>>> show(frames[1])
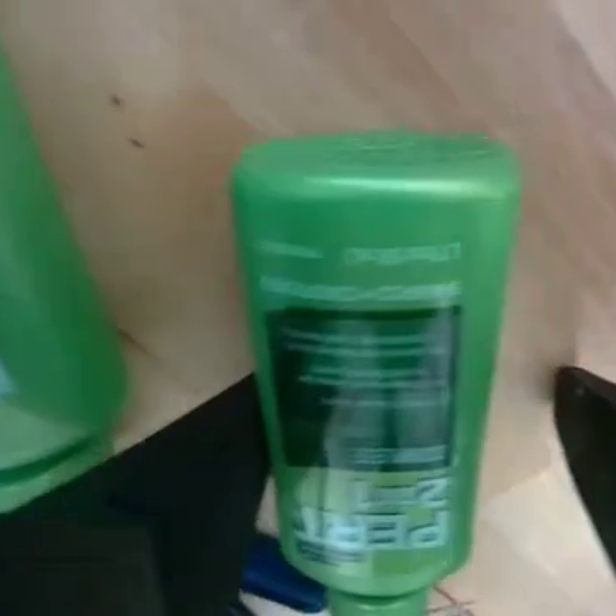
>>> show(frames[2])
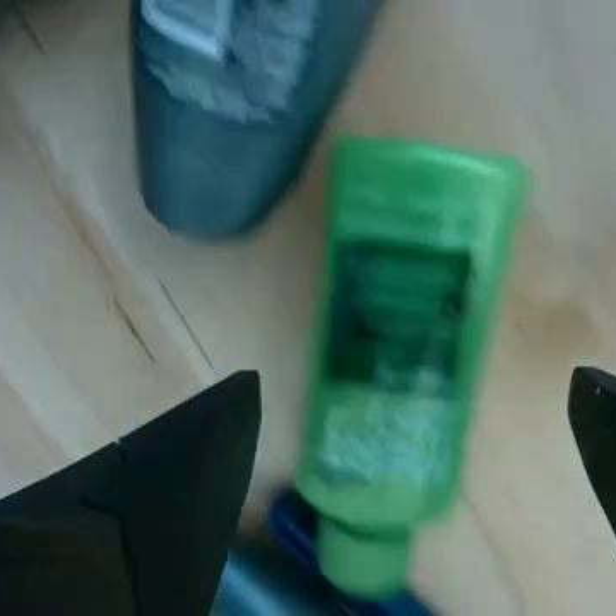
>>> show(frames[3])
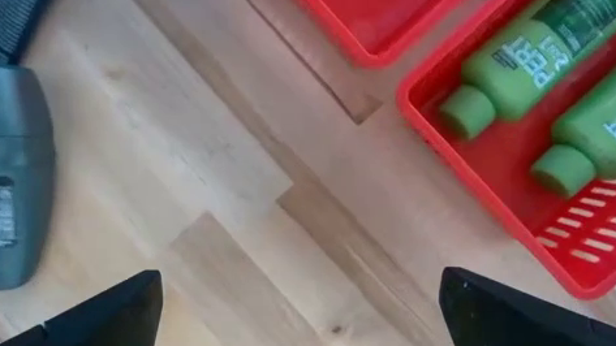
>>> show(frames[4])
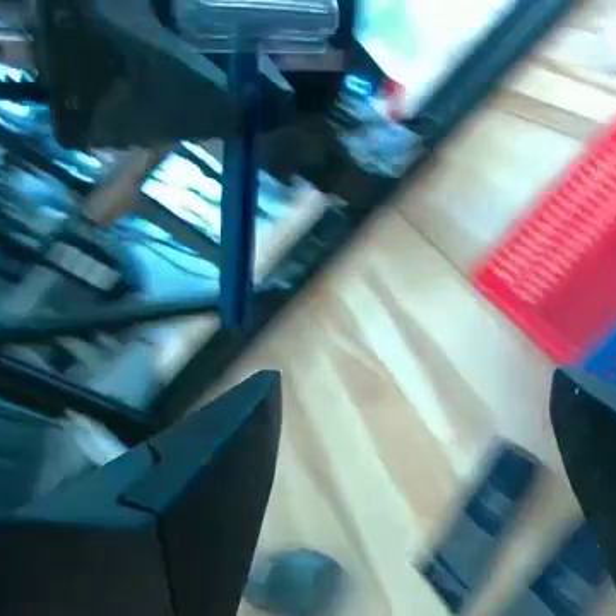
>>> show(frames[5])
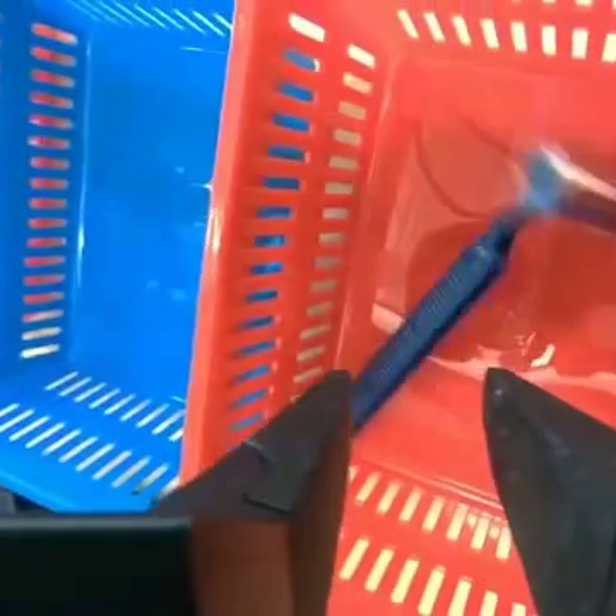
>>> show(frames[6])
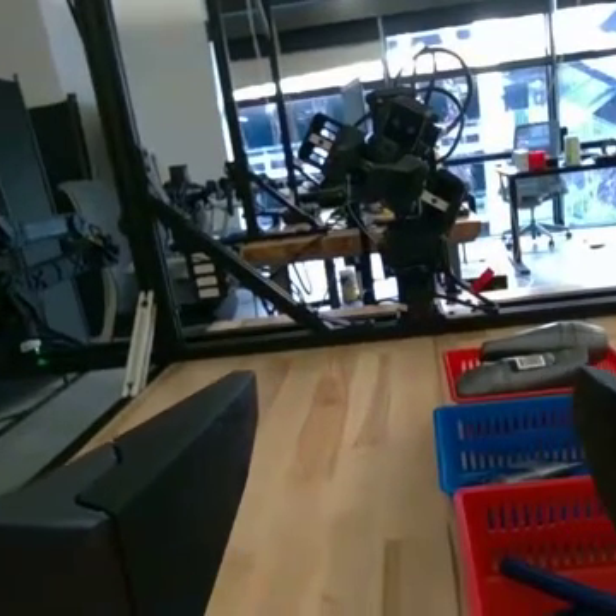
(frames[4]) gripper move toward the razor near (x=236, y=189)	left 5 centimetres, up 3 centimetres, forward 7 centimetres
